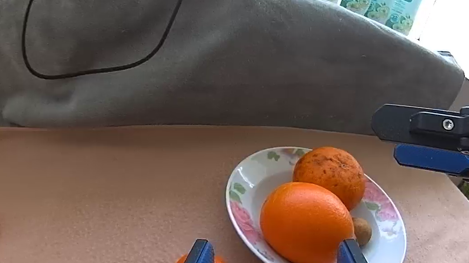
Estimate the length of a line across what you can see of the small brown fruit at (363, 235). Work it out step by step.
Physical size ≈ 2.7 cm
Opposite edges: (361, 218), (365, 246)
Size in pixels = √((365 − 361)² + (246 − 218)²) = 28 px
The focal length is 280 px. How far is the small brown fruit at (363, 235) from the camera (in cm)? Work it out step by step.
Depth = focal length × physical size / size in pixels = 280 × 2.7 / 28 = 27.0 cm
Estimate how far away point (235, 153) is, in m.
0.315
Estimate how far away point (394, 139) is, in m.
0.126
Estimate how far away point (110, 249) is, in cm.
18.4
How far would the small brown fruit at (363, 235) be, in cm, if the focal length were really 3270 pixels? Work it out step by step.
Depth = focal length × physical size / size in pixels = 3270 × 2.7 / 28 = 315.3 cm
